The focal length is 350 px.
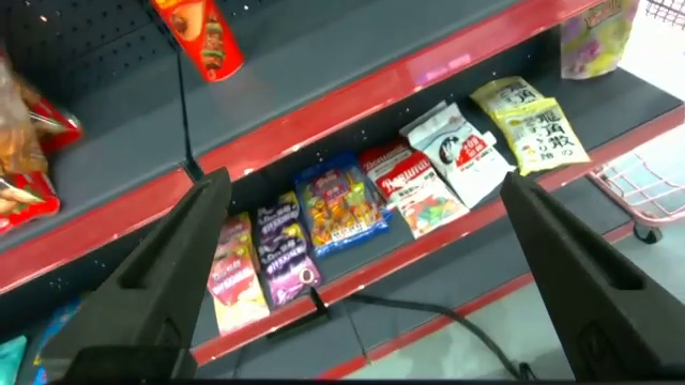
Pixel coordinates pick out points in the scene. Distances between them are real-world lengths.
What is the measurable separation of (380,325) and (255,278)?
478 mm

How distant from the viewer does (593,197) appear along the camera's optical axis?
3.591 ft

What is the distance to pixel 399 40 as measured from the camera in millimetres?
413

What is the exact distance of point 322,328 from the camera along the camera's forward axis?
109.7 centimetres

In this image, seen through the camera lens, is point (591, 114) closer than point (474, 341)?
Yes

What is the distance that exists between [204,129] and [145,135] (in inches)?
3.99

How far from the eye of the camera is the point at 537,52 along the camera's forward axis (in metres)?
0.888

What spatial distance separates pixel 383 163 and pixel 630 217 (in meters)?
0.798

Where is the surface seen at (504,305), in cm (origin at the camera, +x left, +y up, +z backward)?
(-51.0, -33.5, -109.7)

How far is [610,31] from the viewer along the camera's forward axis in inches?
30.98

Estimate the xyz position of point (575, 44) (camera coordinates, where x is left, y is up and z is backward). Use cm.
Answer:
(-54.0, 35.9, -80.4)

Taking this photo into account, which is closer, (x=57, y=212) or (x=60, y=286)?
(x=57, y=212)

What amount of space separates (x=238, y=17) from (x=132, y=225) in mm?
387

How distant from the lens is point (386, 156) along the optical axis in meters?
0.850

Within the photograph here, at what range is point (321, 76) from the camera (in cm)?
41.5

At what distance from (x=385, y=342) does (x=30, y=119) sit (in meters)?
0.954

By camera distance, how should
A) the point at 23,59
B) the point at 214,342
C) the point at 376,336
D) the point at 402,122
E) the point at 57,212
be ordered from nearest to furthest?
the point at 57,212 < the point at 23,59 < the point at 214,342 < the point at 402,122 < the point at 376,336

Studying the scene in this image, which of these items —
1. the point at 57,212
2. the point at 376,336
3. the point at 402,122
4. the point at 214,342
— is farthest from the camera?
the point at 376,336

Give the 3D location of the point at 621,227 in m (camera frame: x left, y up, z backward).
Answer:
(-0.834, -0.085, -1.039)

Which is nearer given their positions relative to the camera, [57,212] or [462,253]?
[57,212]

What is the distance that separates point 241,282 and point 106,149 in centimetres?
40.0

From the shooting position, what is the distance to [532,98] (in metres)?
0.829

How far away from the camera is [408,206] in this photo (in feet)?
2.437
